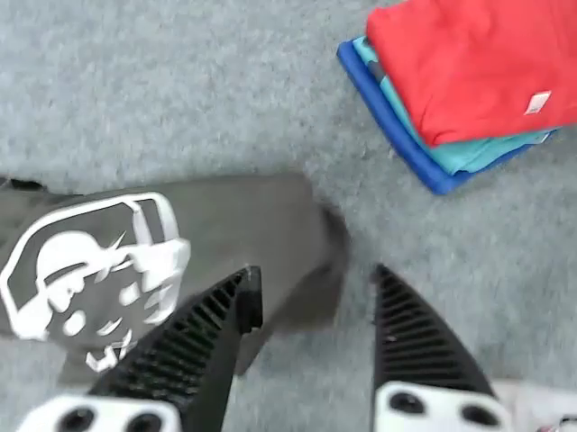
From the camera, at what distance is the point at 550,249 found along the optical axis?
336 millimetres

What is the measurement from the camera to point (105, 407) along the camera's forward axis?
0.072m

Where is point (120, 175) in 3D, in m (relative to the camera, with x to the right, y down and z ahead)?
(-0.128, -0.029, 0.334)

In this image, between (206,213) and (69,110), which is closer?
(206,213)

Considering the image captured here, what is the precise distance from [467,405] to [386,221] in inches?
10.47

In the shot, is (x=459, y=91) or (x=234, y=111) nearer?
(x=459, y=91)

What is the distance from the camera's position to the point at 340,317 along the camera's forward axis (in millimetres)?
313

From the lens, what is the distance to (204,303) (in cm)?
11.1

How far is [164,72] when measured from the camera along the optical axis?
35.5 cm

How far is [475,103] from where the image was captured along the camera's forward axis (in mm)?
291

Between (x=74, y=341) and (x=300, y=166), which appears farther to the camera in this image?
(x=300, y=166)

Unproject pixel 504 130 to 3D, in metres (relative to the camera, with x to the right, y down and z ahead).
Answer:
(0.161, -0.057, 0.293)

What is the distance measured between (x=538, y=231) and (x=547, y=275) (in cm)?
3.6

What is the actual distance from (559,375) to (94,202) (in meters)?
0.359

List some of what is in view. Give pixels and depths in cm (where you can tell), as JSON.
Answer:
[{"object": "teal shirt", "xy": [469, 156], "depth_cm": 31.0}, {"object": "blue shirt", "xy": [397, 135], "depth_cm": 32.6}, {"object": "dark shirt", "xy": [253, 226]}]

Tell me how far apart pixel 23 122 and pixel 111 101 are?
7.4 centimetres

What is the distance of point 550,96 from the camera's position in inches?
11.67

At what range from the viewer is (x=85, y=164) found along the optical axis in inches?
13.29
